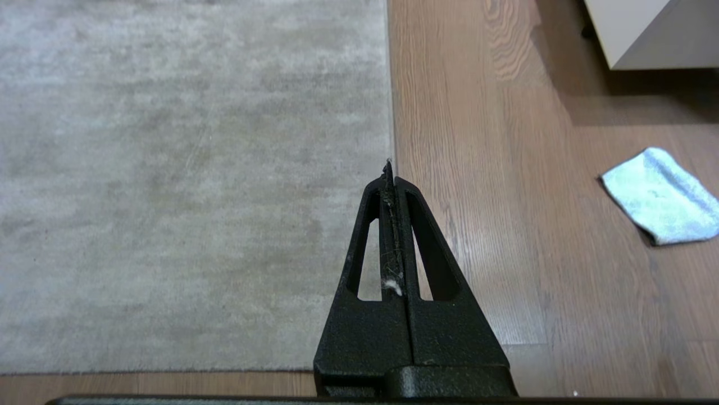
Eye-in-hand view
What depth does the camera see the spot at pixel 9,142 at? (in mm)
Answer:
I'd estimate 840 mm.
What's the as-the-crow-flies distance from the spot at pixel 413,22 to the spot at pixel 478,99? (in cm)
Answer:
It's about 30.0 cm.
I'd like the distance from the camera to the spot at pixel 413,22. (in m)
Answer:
Roughly 0.987 m.
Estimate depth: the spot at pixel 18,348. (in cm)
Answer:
Somewhere near 67.8 cm.
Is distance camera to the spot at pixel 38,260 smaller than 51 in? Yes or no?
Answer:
yes
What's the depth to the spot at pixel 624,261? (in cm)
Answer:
Looks like 72.7 cm.
